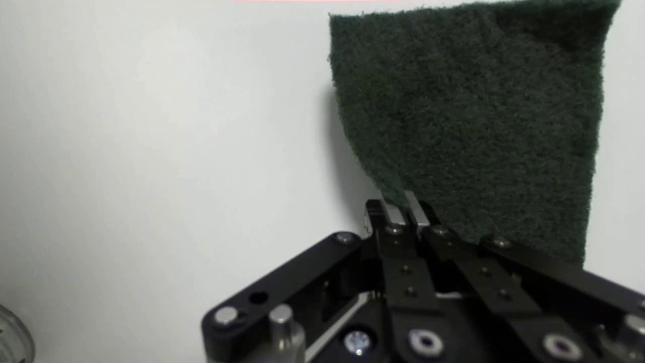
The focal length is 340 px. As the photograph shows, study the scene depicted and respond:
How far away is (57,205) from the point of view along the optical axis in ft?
0.708

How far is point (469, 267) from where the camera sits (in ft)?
0.327

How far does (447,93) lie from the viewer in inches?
6.34

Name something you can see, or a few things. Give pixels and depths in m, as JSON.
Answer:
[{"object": "towel", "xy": [478, 120], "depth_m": 0.160}]

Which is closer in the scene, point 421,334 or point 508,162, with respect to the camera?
point 421,334

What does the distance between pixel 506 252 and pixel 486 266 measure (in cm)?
2.0

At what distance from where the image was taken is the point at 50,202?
0.708 ft

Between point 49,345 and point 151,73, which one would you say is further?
point 49,345

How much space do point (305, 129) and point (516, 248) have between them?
109 mm

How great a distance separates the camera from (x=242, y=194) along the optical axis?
19.7 centimetres

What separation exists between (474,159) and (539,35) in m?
0.060

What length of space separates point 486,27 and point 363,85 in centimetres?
5.9

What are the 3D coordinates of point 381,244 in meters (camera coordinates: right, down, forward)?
(0.022, 0.021, 0.116)

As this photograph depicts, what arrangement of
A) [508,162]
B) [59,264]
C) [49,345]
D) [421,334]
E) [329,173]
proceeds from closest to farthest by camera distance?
[421,334]
[508,162]
[329,173]
[59,264]
[49,345]

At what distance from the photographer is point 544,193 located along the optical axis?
0.161 metres

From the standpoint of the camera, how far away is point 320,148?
0.598 ft

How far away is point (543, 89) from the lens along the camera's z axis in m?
0.156

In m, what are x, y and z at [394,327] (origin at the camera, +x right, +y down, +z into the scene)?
(0.016, 0.031, 0.073)
